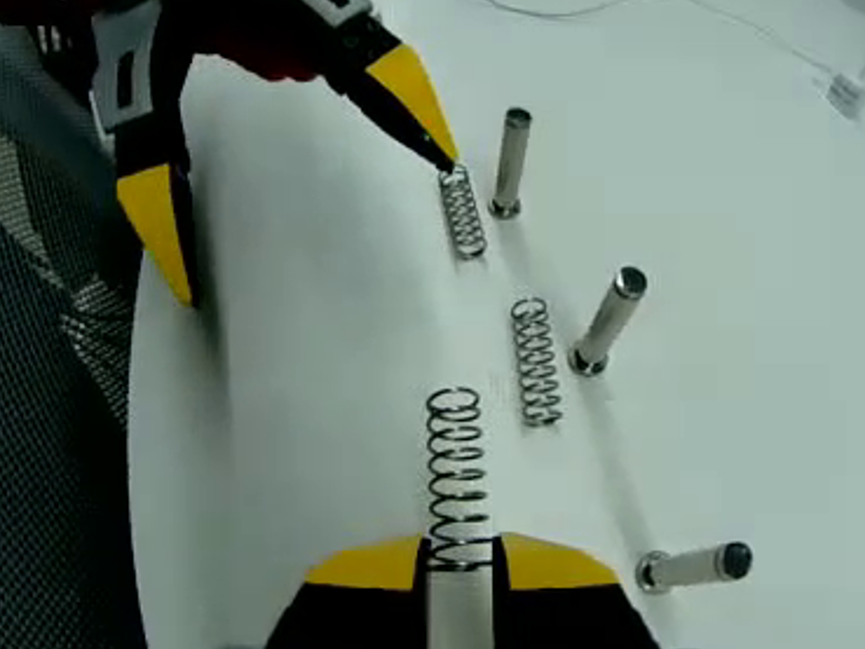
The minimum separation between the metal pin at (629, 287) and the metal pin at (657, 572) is 76 millimeters.
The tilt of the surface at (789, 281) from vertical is 90°.
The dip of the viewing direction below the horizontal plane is 60°.
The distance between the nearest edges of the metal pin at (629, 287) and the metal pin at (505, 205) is 77 millimeters.
